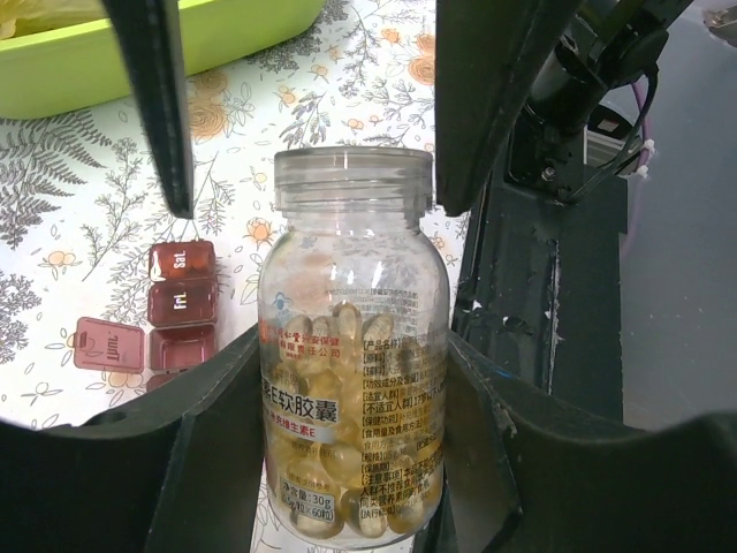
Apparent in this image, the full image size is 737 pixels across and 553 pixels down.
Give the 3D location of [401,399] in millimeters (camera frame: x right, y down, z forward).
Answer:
(10, 27, 103)

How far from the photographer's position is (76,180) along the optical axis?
32.2cm

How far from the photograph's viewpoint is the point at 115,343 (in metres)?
0.245

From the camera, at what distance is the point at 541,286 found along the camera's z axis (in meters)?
0.351

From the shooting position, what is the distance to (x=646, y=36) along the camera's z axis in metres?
0.308

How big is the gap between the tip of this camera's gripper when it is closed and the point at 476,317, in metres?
0.201

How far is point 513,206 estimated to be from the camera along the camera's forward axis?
0.381 meters

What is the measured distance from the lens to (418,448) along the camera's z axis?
0.108 m

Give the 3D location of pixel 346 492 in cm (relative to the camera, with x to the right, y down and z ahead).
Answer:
(-0.3, 4.9, 10.4)

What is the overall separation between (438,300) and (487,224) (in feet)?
0.908

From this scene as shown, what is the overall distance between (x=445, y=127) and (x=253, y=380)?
82 millimetres

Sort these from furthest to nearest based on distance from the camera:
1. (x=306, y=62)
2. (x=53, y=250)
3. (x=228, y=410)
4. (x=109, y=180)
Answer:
(x=306, y=62)
(x=109, y=180)
(x=53, y=250)
(x=228, y=410)

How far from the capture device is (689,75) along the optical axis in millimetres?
508

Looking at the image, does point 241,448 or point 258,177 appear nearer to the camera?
point 241,448

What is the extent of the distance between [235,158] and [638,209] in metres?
0.354

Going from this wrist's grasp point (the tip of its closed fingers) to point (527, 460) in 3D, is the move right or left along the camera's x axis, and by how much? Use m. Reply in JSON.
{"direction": "right", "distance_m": 0.025}

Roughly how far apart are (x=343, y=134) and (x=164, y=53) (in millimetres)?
315

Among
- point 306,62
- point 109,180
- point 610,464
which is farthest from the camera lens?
point 306,62

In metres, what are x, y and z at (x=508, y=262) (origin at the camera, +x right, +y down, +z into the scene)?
(0.118, -0.015, 0.356)

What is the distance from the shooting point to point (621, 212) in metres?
0.397

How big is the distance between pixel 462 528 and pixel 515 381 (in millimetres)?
37

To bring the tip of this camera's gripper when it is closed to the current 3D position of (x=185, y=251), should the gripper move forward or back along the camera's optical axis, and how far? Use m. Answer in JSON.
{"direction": "forward", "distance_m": 0.138}

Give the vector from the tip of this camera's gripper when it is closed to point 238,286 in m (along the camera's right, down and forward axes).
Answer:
(-0.081, -0.014, 0.159)

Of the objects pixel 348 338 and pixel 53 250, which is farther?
pixel 53 250

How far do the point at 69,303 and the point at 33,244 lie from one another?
0.051 m

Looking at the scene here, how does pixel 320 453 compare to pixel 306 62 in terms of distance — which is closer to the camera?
pixel 320 453

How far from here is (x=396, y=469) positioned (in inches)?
4.14
